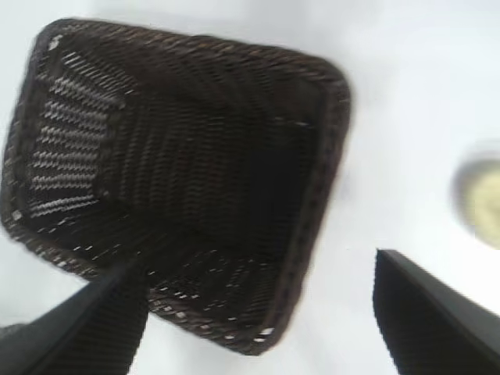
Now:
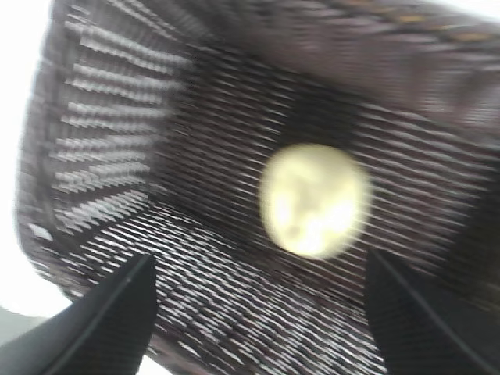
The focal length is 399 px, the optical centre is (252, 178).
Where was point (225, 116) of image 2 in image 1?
[145, 138]
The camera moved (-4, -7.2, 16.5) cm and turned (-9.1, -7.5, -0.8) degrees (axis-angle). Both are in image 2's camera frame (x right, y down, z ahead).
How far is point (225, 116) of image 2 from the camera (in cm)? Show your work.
Match in image 1: (145, 138)
Lens distortion: small
Corrected for the turn = (145, 138) rotated by (9.1, 7.5, 0.8) degrees = (198, 73)
Shift in y = 73 − 116 = -43 px
Pixels from centre = 73 − 178 = -105 px
Depth = (focal length × move down − pixels from centre × move ahead) ÷ shift = (399 × (-7.2) − (-105) × 16.5) ÷ (-43) = (-2872.8 − (-1732.5)) ÷ (-43) = -1140.3 ÷ (-43) = 26.5 cm
